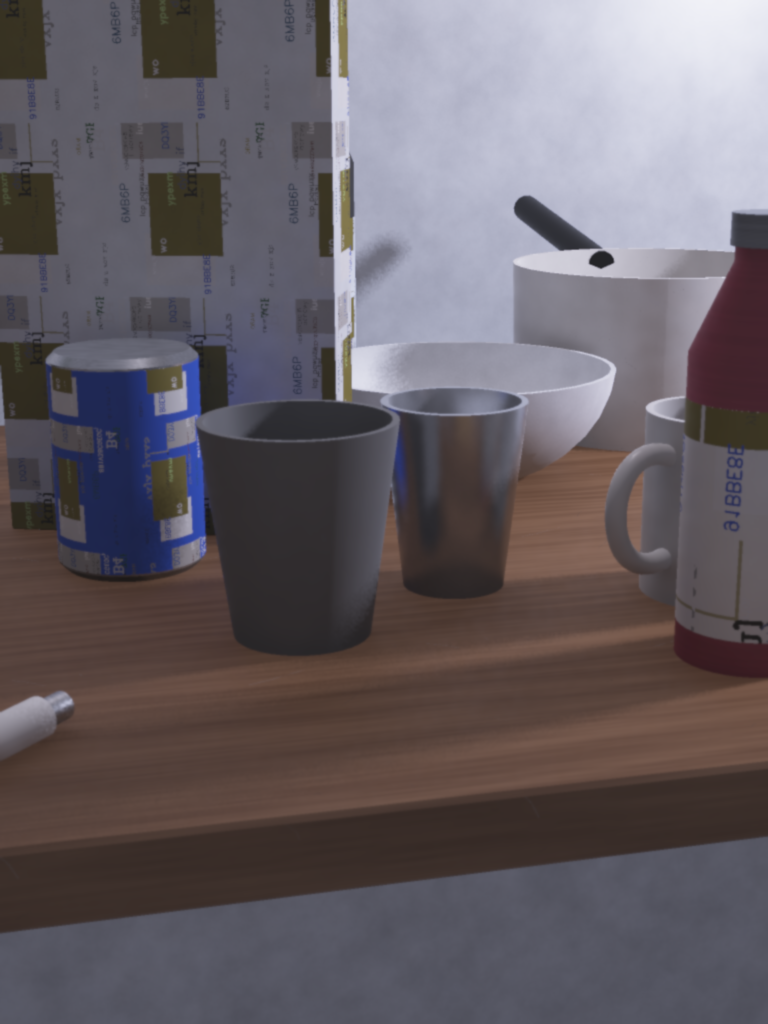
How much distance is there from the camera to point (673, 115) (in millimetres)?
1420

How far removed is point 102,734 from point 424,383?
509mm

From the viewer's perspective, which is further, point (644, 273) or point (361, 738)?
point (644, 273)

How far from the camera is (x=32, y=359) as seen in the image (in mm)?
801

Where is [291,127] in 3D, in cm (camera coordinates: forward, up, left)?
(75.1, 19.2, 4.6)

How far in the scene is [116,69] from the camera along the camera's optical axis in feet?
2.476

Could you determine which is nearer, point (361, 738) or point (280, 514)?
point (361, 738)

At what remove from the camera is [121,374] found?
2.316 feet

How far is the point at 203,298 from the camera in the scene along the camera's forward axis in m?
0.780

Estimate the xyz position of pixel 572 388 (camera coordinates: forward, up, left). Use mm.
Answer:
(862, 71, -108)

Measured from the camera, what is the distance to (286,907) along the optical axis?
154.2cm

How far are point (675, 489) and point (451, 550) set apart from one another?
4.18 inches

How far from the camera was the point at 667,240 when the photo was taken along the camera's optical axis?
4.760 feet

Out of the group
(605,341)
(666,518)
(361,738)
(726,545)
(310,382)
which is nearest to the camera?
(361,738)

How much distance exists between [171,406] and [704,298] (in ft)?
1.324

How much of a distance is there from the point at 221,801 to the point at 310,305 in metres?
0.335

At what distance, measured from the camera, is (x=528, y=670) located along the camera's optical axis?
62.1cm

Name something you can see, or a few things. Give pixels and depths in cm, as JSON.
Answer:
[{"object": "plug", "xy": [32, 721], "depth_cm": 54.4}, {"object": "cup", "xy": [455, 486], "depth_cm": 68.8}]
